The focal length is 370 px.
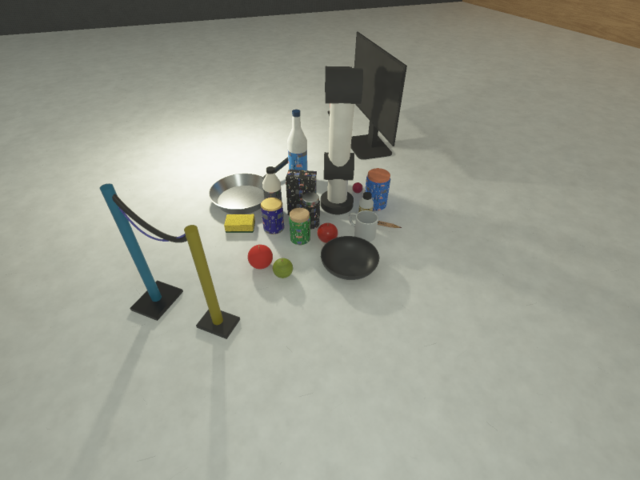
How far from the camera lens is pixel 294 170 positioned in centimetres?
128.4

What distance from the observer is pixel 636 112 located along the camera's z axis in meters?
2.102

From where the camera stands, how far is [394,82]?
138.6 cm

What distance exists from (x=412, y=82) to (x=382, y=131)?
112.4 cm

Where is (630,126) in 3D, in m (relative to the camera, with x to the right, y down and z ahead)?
(1.670, -0.613, 1.965)

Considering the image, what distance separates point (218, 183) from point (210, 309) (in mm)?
658

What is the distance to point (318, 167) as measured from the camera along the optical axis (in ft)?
5.296

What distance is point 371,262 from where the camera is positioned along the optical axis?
1156 mm

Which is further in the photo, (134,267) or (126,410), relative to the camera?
(134,267)

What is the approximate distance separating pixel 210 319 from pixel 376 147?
44.90 inches

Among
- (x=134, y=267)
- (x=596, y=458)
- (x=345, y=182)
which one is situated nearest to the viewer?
(x=596, y=458)

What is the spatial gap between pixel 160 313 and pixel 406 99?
186.5cm

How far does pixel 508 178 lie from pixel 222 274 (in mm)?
1248

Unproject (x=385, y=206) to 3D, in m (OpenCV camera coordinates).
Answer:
(0.246, -0.128, 1.381)

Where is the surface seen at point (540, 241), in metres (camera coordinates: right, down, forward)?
(0.762, 0.004, 1.265)

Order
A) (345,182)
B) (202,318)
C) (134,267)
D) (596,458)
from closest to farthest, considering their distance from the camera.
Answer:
(596,458), (202,318), (134,267), (345,182)

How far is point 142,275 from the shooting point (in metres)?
0.962

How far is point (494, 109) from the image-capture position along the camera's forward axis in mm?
2117

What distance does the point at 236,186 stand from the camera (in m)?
1.490

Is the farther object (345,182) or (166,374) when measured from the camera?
(345,182)

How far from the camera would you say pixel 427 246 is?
4.071ft

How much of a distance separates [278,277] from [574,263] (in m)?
0.951

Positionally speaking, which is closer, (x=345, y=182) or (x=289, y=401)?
(x=289, y=401)
